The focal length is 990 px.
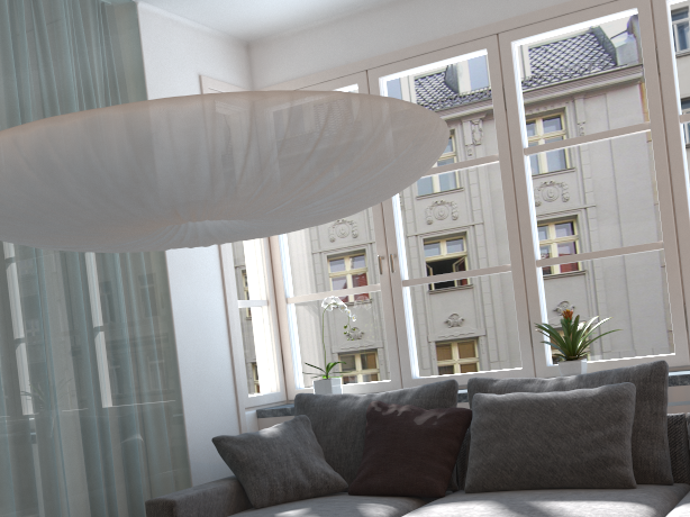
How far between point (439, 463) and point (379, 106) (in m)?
2.09

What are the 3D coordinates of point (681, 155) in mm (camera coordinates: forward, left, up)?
(4534, -1454, 435)

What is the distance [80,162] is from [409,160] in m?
0.86

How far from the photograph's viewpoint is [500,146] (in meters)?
4.90

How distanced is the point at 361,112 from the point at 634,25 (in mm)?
59936

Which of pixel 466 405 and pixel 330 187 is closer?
pixel 330 187

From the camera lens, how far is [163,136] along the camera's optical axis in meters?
2.18

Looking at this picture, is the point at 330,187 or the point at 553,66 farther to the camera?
the point at 553,66

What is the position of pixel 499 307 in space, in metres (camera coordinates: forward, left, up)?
(62.52, -9.51, -3.08)

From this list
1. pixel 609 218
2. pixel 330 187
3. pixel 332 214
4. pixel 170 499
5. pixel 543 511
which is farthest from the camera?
pixel 609 218

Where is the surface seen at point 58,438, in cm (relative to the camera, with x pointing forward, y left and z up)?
(381, 113, -71)

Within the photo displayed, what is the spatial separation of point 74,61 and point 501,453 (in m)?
2.42

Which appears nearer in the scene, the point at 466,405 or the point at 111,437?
the point at 111,437

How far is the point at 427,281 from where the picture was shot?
5060 mm

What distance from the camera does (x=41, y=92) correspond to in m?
4.05

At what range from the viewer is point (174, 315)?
4612 millimetres

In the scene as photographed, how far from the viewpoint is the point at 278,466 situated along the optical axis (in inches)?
166

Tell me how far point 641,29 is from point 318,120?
2.80 meters

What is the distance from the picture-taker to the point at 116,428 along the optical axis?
4119 mm

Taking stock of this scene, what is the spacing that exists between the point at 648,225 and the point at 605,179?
3.73m

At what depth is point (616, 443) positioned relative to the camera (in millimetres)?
3779

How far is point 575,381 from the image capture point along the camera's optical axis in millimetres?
4122

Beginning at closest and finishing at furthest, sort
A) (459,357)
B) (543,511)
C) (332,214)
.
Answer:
(332,214) < (543,511) < (459,357)
